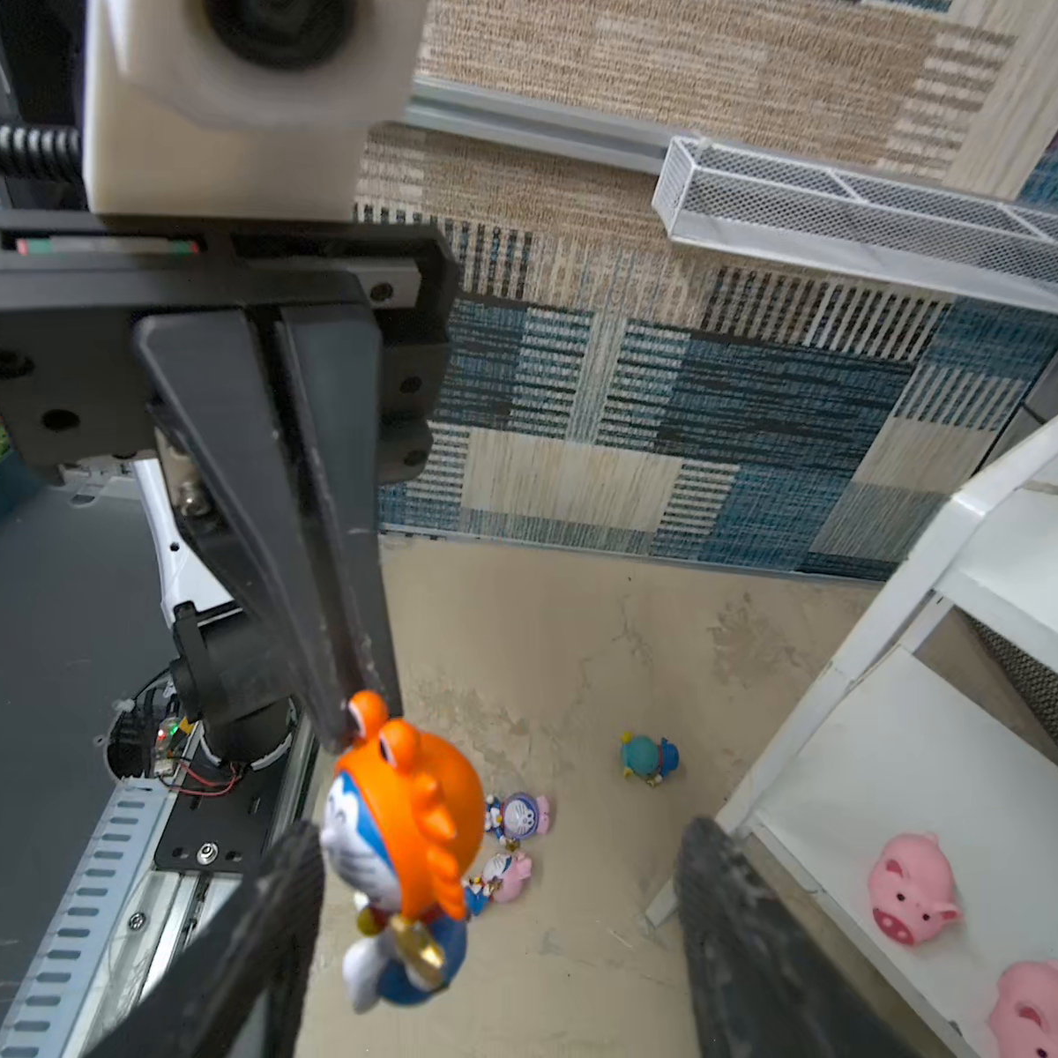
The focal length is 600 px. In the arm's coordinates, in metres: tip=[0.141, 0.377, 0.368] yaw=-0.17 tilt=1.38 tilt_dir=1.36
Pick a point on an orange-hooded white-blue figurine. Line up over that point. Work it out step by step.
Orange-hooded white-blue figurine: pixel (406, 825)
Where the gripper would land: (490, 878)
Gap right in the image ≈ -0.015 m
Gap up in the image ≈ 0.003 m
Image right, in the arm's axes = (cos(yaw), sin(yaw)) = (cos(-0.17), sin(-0.17)) = (0.986, -0.169)
Image up, in the arm's axes = (-sin(yaw), cos(yaw)) = (0.169, 0.986)
Move = gap right · image right + gap up · image up = -0.015 · (0.986, -0.169) + 0.003 · (0.169, 0.986) = (-0.014, 0.005) m
Goal = tip + move = (0.141, 0.377) + (-0.014, 0.005) = (0.127, 0.382) m
Distance to move = √((-0.014)² + 0.005²) = 0.015 m
Lined up already (within 0.02 m)? 0.015 < 0.02, so yes
